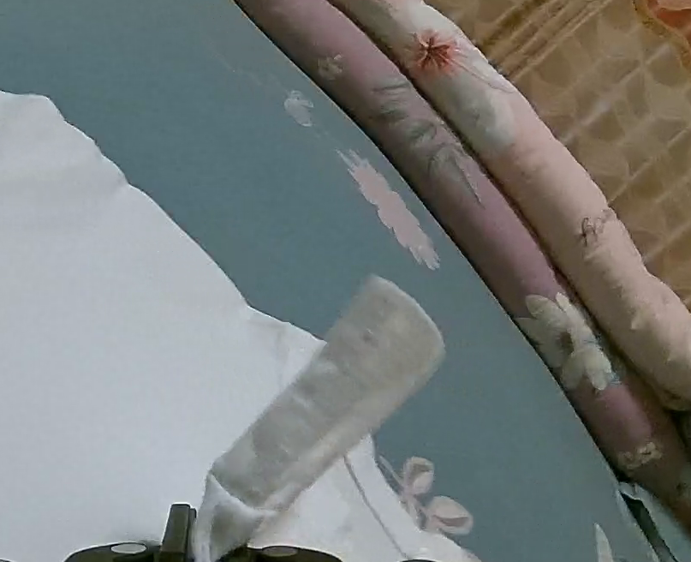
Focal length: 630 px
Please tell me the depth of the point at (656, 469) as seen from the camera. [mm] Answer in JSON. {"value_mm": 812}
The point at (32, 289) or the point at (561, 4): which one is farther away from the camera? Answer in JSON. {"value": "point at (561, 4)"}
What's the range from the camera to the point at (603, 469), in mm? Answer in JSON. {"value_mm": 747}
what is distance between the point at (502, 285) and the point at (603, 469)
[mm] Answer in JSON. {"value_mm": 271}
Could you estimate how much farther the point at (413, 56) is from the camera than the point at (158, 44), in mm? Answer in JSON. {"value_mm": 423}
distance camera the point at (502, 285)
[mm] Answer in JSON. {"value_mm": 832}
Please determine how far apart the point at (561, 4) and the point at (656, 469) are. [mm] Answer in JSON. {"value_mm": 1770}
